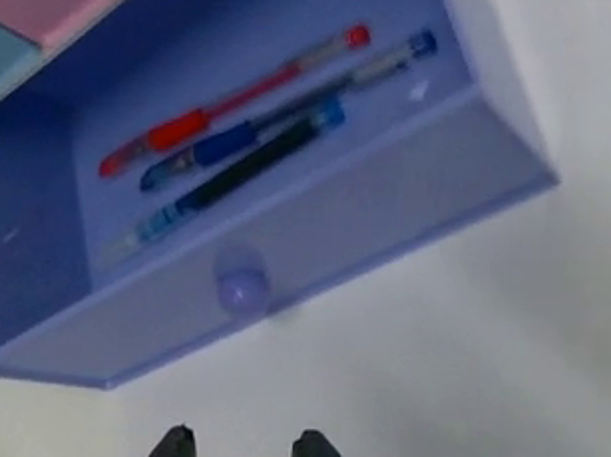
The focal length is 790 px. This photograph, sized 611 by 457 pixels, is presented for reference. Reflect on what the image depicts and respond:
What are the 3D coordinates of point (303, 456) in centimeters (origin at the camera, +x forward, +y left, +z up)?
(12.5, 0.0, -3.7)

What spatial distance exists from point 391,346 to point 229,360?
75 mm

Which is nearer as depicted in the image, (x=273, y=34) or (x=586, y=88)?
(x=586, y=88)

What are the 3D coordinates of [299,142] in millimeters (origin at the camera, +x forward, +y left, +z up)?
(331, 3, 35)

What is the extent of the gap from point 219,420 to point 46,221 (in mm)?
134

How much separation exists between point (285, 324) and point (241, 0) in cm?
15.6

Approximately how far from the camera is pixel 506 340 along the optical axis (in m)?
0.26

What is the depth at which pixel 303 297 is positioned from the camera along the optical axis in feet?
1.02

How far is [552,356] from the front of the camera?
0.26 m

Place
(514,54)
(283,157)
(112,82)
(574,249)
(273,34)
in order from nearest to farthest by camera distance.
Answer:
(574,249)
(514,54)
(283,157)
(273,34)
(112,82)

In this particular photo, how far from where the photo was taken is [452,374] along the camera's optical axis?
27.1cm

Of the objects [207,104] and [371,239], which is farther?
[207,104]

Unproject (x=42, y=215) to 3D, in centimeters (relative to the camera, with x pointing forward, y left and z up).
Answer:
(37.5, 12.7, 0.6)

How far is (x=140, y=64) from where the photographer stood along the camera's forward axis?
15.92 inches

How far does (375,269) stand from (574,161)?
79 millimetres

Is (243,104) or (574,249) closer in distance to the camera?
(574,249)

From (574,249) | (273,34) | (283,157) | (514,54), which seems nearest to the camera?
(574,249)

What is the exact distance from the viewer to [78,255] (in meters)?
0.38

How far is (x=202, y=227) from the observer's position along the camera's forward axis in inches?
13.81

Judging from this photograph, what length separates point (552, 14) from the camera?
11.48 inches

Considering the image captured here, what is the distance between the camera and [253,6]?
370mm

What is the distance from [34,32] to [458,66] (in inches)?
6.38

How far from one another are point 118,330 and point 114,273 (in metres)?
0.08
